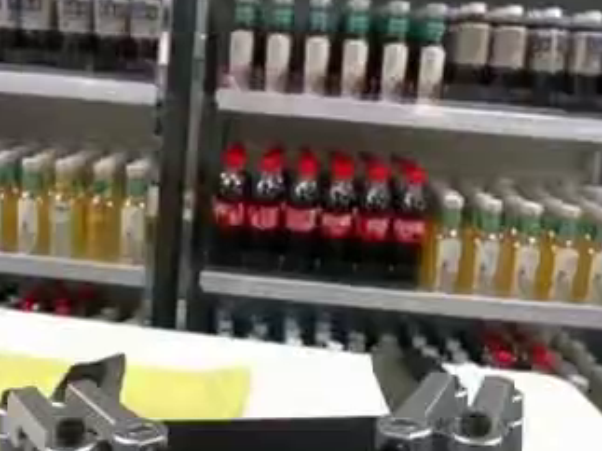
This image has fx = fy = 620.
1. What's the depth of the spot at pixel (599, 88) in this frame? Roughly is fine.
1.2 m.
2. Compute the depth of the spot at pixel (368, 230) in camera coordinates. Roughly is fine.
It's about 1.2 m away.
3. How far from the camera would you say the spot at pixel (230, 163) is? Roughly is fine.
It's roughly 1.2 m from the lens.
